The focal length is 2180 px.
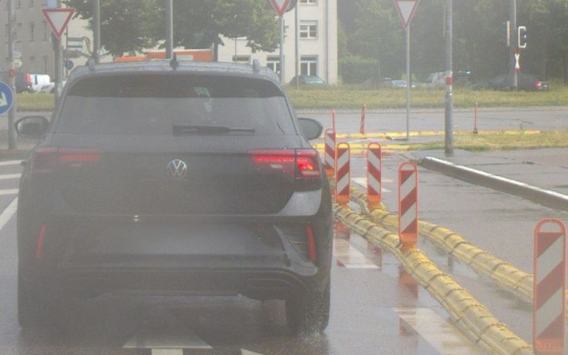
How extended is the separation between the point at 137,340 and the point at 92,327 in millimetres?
275

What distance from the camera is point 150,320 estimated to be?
38.0 feet

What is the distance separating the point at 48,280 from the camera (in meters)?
11.5

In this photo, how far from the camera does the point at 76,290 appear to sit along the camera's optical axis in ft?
37.9

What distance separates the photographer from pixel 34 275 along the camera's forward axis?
1158cm

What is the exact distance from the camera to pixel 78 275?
455 inches

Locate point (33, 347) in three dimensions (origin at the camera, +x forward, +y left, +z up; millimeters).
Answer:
(11600, 1331, -901)

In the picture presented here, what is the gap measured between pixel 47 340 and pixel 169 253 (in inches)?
31.7

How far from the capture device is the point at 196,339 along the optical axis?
11785 millimetres

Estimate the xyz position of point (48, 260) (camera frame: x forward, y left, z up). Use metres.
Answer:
(11.72, 1.27, -0.44)

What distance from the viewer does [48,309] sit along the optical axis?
11.6m

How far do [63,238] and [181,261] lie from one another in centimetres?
66

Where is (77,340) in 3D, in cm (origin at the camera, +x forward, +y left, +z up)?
(1166, 110, -86)

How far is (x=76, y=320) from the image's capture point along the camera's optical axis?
11.6 meters

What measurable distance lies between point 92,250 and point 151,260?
1.08 ft

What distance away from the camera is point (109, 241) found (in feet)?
36.9
